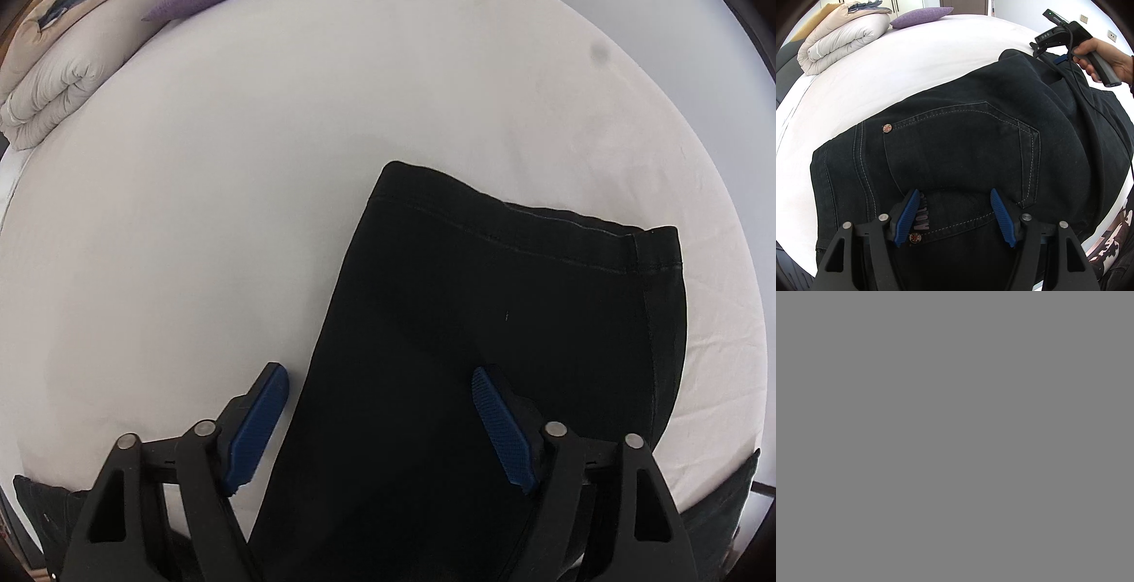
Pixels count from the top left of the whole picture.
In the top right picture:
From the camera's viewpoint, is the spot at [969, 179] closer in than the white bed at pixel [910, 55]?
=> Yes
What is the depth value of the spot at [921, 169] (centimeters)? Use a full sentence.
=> From the viewpoint of this photo, the spot at [921, 169] is 12.5 centimeters away.
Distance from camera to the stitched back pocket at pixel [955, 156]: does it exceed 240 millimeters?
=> No
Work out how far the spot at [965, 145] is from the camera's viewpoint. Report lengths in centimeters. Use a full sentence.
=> Seen from the camera, the spot at [965, 145] lies at a depth of 13.3 centimeters.
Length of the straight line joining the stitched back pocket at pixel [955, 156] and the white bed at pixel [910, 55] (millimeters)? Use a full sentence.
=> Between the stitched back pocket at pixel [955, 156] and the white bed at pixel [910, 55], the distance is 334 millimeters.
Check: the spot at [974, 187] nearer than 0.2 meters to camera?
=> Yes
